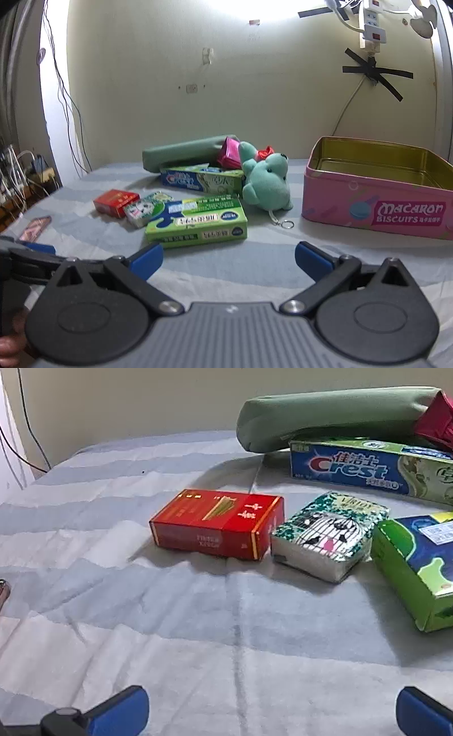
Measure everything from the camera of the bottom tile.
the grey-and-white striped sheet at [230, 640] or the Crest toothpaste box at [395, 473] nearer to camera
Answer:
grey-and-white striped sheet
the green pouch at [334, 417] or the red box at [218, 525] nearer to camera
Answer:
red box
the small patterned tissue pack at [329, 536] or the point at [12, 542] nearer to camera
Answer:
small patterned tissue pack at [329, 536]
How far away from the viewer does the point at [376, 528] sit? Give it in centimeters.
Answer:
22.5
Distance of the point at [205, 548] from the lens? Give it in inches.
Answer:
10.5
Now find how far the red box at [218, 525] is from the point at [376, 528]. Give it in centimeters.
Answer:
10.4
